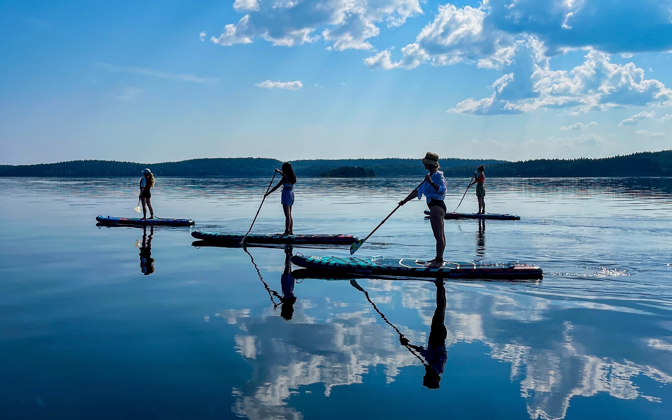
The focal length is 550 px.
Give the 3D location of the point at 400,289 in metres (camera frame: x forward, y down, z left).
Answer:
(10.41, 1.50, -1.23)

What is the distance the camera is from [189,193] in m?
53.8

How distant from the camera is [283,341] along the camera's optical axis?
7082mm

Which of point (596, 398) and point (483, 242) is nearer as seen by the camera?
point (596, 398)

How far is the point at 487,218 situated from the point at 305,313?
18232 millimetres

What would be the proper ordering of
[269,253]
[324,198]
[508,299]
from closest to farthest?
[508,299]
[269,253]
[324,198]

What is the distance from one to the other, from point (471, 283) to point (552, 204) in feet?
91.8

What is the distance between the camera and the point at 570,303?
9.12 m

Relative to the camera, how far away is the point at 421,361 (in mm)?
6367

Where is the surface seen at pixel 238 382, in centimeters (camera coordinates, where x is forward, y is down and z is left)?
(576, 181, 102)

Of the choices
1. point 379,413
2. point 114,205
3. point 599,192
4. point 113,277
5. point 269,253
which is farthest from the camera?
point 599,192

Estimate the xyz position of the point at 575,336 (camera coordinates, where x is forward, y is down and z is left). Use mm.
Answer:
(7250, 1672, -3156)

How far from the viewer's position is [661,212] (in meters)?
27.9

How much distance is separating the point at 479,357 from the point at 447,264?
537 cm

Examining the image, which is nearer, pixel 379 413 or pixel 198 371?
pixel 379 413

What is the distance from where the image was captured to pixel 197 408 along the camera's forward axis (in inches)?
203

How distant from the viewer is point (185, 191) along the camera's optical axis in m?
59.7

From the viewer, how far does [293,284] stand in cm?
1082

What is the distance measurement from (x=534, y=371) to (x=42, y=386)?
5.24 m

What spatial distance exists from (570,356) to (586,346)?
20.9 inches

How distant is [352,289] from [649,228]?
15.1 metres

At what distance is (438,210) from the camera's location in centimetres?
1166

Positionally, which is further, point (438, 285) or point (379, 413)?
point (438, 285)
